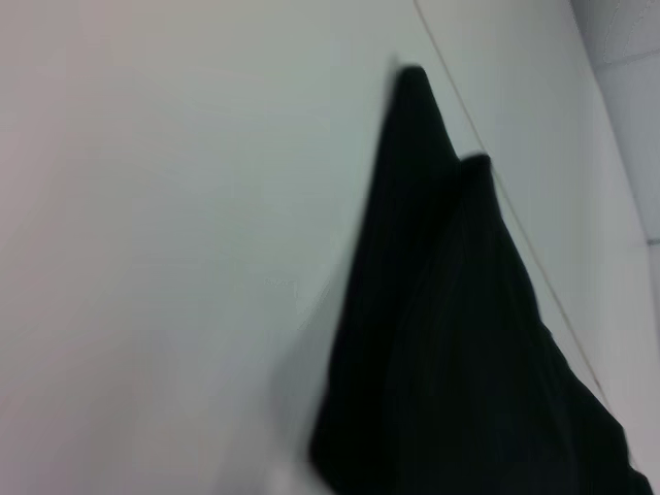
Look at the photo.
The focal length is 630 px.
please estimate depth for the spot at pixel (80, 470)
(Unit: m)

0.154 m.

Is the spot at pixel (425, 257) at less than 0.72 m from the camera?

Yes.

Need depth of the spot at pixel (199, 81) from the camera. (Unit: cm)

20.8 cm.

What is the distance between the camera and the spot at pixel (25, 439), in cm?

14.4 cm.

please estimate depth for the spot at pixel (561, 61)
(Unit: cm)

74.9 cm.

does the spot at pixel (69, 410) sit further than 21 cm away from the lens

No.

